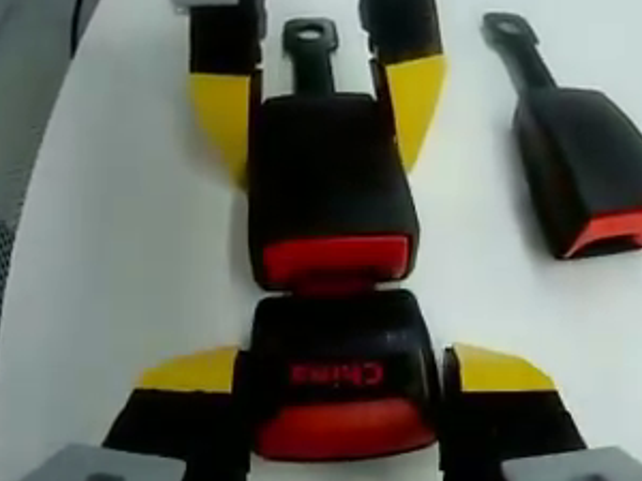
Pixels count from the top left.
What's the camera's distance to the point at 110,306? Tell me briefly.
The point at 110,306 is at a depth of 15.0 cm.

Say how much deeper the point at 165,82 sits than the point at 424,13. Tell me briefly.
The range offset of the point at 165,82 beyond the point at 424,13 is 8.0 cm.

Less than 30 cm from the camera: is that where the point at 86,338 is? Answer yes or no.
yes

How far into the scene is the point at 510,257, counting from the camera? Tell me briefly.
The depth of the point at 510,257 is 16.0 cm.

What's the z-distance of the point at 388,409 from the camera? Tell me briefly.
Seen from the camera, the point at 388,409 lies at a depth of 11.1 cm.

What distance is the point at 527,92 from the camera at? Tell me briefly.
From the lens, the point at 527,92 is about 17.8 cm away.

